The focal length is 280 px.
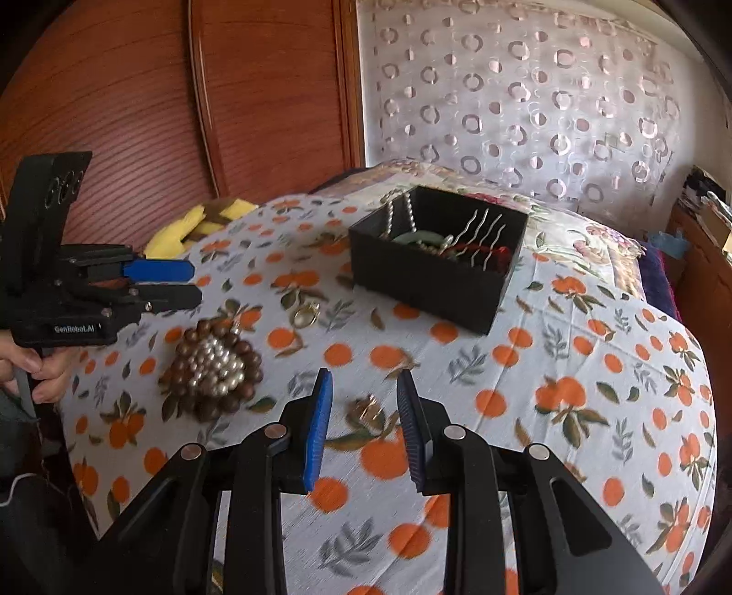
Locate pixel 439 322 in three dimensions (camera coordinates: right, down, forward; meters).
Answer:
(0.059, 0.011, 0.215)

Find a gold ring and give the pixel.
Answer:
(305,316)

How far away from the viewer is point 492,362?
18.4 centimetres

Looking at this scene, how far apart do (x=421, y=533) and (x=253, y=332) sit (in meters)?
0.189

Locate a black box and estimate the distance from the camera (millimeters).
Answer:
(426, 275), 199 millimeters

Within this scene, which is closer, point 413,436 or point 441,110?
point 413,436

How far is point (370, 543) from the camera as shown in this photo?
10.6 centimetres

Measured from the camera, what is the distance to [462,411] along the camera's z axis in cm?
15.9

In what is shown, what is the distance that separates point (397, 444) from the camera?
0.148 meters

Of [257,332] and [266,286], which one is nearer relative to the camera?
[257,332]

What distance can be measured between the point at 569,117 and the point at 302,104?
1.634 metres

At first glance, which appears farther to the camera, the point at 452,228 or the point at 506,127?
the point at 506,127

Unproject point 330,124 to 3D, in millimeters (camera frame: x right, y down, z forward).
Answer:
(-155, -837, 1075)

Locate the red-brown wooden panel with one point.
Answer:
[137, 115]

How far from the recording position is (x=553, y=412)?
0.485ft

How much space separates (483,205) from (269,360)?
244mm

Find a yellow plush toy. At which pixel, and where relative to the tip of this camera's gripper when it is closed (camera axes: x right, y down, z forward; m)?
(201, 224), offset (-0.372, -0.228, 0.417)

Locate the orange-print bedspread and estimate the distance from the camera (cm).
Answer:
(572,366), 17.0 cm

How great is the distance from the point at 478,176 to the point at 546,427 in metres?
2.100

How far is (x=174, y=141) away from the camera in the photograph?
59.6 cm

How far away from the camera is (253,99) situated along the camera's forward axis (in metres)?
0.717

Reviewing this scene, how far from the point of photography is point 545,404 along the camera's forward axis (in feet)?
0.502
